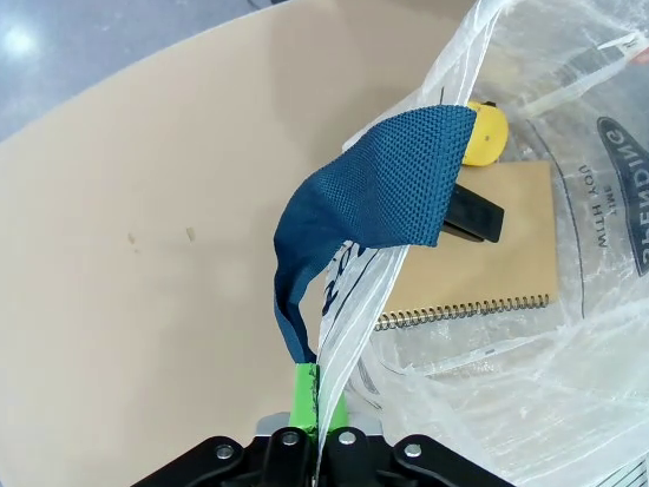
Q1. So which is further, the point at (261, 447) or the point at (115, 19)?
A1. point at (115, 19)

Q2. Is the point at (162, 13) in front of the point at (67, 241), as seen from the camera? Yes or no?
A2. No

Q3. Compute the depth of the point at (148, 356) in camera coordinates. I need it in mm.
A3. 383

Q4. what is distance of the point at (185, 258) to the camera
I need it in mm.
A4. 391

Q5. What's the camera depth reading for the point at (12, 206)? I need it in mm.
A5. 381

